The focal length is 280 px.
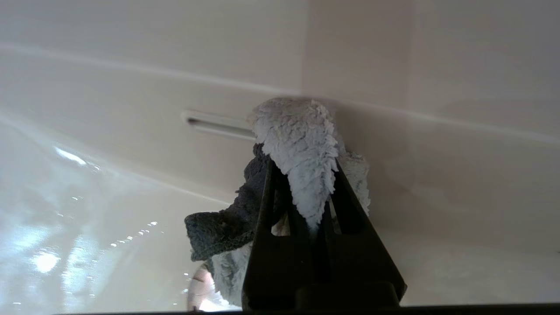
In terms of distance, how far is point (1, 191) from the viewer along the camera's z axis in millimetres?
260

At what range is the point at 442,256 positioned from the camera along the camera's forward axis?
0.559 ft

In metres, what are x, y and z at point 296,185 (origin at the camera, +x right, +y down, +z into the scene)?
(0.005, 0.009, 0.092)

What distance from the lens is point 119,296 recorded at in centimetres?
22.3

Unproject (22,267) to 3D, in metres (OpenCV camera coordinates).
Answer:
(-0.227, 0.095, 0.245)

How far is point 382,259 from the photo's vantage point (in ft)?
0.240

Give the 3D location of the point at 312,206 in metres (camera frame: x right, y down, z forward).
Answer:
(0.010, 0.015, 0.089)

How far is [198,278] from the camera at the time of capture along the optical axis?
21.2 cm

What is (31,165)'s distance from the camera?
0.262m

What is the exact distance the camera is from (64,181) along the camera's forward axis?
0.852ft

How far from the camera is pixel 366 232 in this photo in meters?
0.080

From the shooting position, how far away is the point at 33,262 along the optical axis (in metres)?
0.244

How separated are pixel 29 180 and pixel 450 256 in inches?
13.92

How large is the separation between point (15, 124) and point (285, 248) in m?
0.311

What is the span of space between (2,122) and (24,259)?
0.126 m
